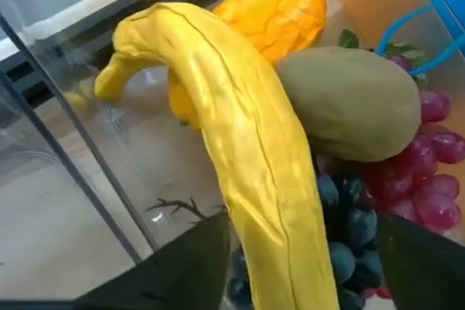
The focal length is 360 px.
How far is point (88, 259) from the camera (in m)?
0.182
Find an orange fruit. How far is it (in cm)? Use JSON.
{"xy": [261, 17], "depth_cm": 17.8}
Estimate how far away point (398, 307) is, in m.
0.094
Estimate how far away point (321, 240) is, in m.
0.117
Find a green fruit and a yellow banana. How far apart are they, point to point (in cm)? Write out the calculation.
Green fruit: at (346, 104), depth ≈ 14.6 cm
Yellow banana: at (261, 170), depth ≈ 11.4 cm
Difference across the image ≈ 4.3 cm
Depth difference = 14.6 - 11.4 = 3.2 cm
Straight-line distance = √(difference across the image² + depth difference²) = √(4.3² + 3.2²) = 5.4 cm
